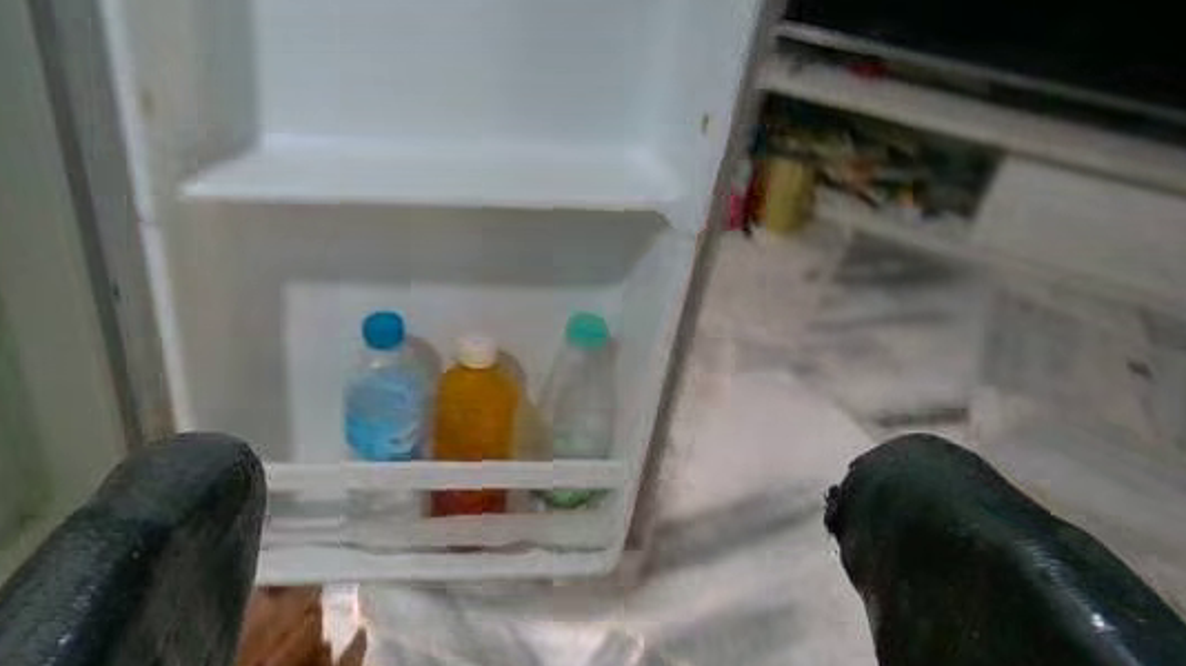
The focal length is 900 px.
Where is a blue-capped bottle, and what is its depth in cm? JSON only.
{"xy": [383, 389], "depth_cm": 65.6}
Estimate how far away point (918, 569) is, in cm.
8.5
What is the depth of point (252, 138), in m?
0.589
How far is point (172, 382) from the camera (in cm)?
63.7
